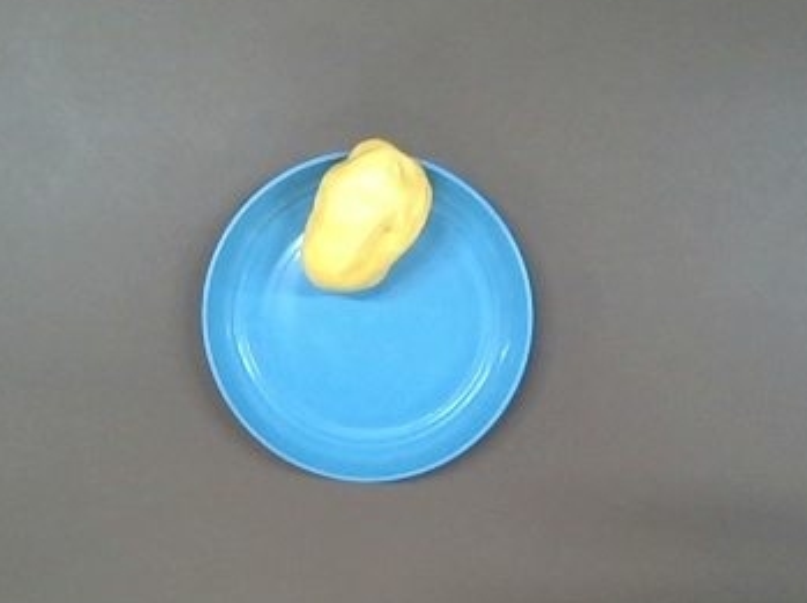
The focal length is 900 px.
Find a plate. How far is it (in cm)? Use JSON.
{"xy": [380, 384], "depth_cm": 56.1}
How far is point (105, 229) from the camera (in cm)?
55.9
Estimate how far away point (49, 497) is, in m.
0.581
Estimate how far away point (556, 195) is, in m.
0.555
